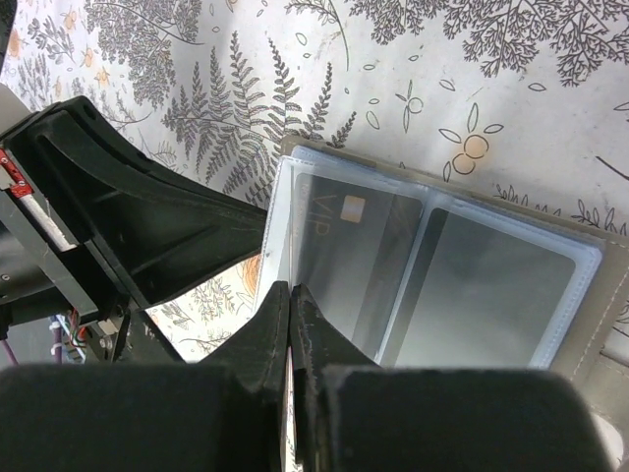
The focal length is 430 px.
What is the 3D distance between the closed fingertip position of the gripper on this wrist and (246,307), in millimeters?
123

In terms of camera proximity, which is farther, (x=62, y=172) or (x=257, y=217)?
(x=257, y=217)

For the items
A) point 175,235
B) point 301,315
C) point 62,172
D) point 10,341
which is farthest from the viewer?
point 10,341

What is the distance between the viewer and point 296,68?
21.7 cm

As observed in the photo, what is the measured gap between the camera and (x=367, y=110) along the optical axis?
196mm

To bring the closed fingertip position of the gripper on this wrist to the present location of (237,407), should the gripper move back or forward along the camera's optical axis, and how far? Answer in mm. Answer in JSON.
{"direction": "back", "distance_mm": 111}

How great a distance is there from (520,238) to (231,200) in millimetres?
127

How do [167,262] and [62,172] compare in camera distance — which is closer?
[62,172]

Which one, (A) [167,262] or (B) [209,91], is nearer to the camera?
(A) [167,262]

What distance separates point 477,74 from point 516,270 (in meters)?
0.077

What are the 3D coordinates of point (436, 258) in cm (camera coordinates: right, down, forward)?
(4.6, 0.8, 16.2)

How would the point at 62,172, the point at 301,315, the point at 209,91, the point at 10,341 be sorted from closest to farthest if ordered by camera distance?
the point at 301,315 < the point at 62,172 < the point at 209,91 < the point at 10,341

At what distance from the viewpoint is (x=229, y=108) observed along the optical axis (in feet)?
0.822

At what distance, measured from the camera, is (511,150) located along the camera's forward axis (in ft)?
0.532

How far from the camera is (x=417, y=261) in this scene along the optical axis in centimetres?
16.7

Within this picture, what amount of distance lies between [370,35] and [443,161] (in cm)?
6.6

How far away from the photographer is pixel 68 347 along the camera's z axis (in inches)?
17.48

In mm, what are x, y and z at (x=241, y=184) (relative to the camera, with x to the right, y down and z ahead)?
(-44, -31, 253)

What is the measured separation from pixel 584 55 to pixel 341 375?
0.521ft

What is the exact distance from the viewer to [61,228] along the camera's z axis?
17.0 centimetres

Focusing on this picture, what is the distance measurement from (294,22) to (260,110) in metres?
0.048

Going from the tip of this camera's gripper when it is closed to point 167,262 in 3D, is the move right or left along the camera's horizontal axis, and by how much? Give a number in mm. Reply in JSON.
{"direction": "left", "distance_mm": 64}

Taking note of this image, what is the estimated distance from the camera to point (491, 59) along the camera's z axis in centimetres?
16.2

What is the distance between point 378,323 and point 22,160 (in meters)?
0.154

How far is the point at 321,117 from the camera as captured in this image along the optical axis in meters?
0.212

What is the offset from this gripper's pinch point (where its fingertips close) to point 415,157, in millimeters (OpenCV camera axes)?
(51, -54, 36)

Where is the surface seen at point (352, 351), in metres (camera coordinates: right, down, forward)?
(0.008, 0.024, 0.087)
